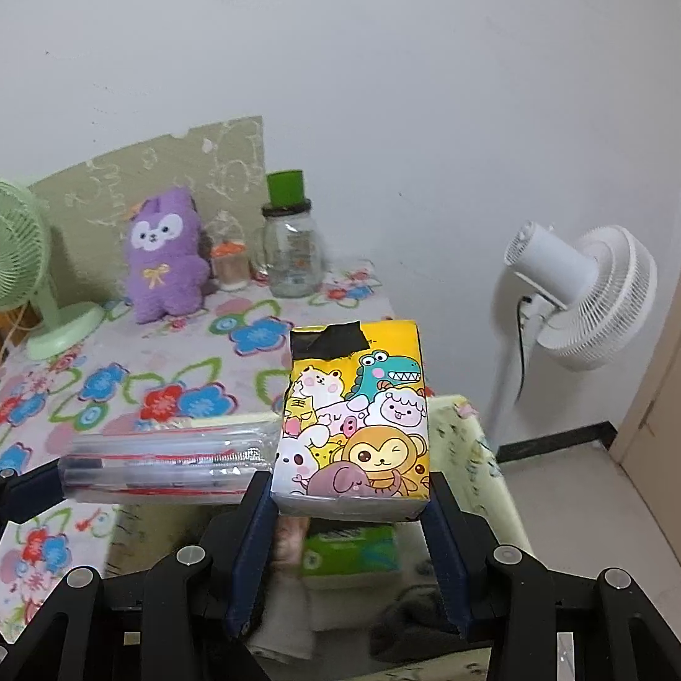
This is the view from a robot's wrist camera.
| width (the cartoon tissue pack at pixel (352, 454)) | 5 cm |
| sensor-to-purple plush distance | 51 cm |
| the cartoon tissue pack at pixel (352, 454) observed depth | 11 cm |
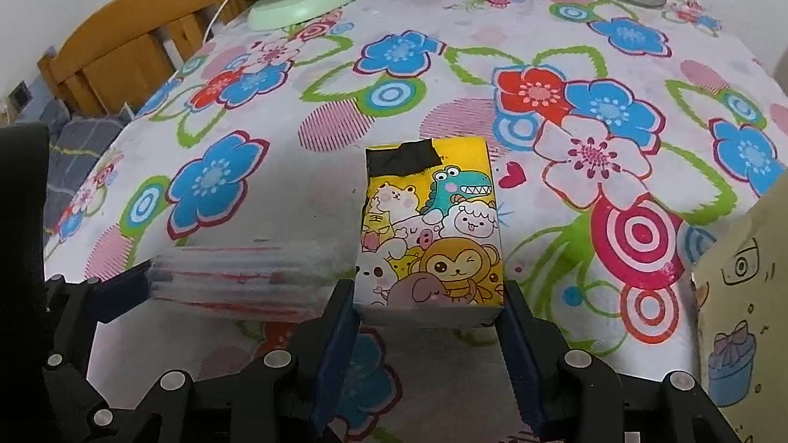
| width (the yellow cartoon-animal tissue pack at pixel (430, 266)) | 5 cm |
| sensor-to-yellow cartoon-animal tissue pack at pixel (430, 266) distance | 11 cm |
